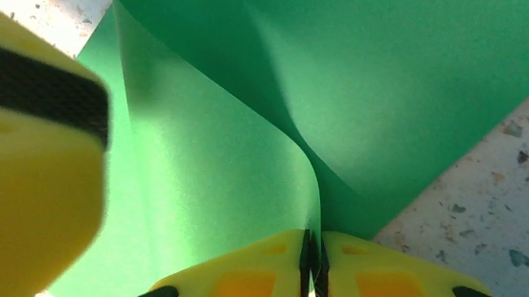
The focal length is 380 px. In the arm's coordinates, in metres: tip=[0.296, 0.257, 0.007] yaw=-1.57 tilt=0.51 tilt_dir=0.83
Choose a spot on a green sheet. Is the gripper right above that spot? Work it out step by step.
Green sheet: at (331, 32)
Spot straight below the gripper: (313, 247)
Error right in the picture ~ 0.005 m
Error up in the picture ~ 0.052 m
Picture right, in the arm's axes = (cos(yaw), sin(yaw)) = (cos(-1.57), sin(-1.57)) = (0.001, -1.000)
Picture up, in the arm's axes = (-sin(yaw), cos(yaw)) = (1.000, 0.001)
Move = error right * picture right + error up * picture up = 0.005 * (0.001, -1.000) + 0.052 * (1.000, 0.001) = (0.052, -0.005) m
Target = tip + move = (0.296, 0.257) + (0.052, -0.005) = (0.348, 0.252) m
Length of the move = sqrt(0.052**2 + (-0.005)**2) = 0.052 m
Lined up (within 0.02 m)? 0.052 >= 0.02, so no
